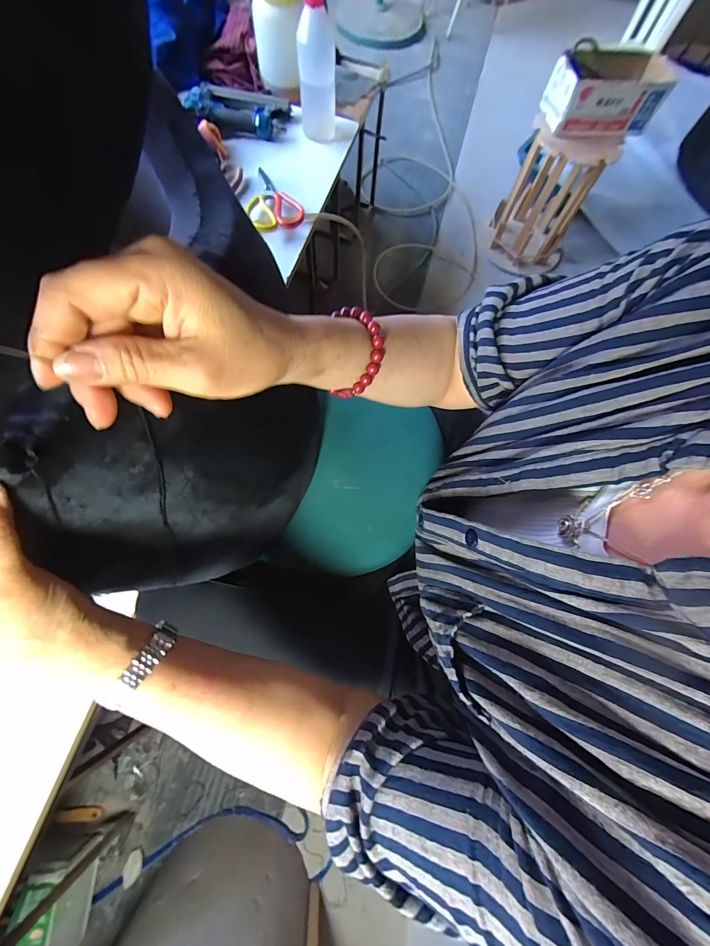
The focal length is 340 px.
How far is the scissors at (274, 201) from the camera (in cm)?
64.5
